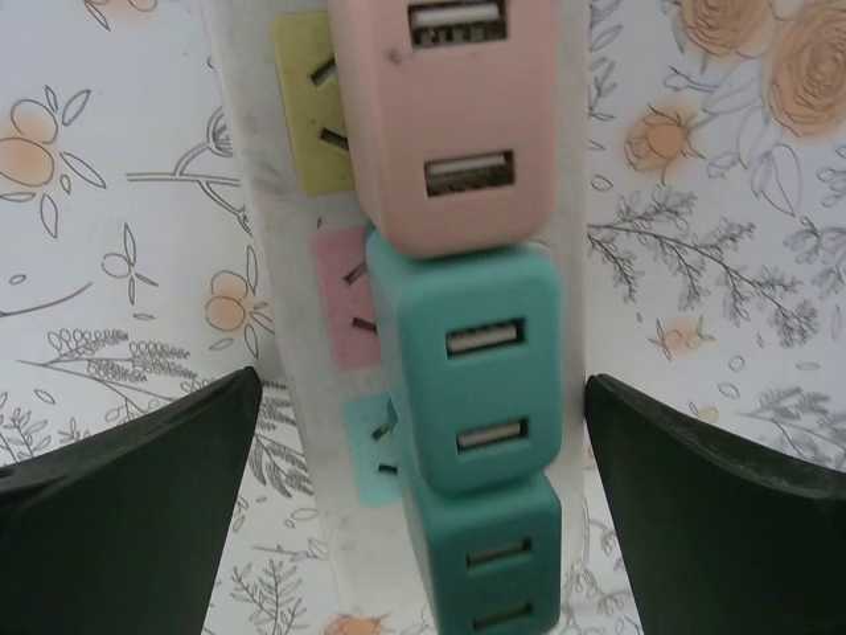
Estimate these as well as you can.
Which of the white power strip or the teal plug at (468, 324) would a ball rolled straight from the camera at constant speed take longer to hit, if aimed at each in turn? the white power strip
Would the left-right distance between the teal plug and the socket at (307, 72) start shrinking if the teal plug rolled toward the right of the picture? no
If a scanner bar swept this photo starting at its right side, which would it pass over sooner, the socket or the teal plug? the teal plug
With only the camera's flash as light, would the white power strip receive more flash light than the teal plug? no
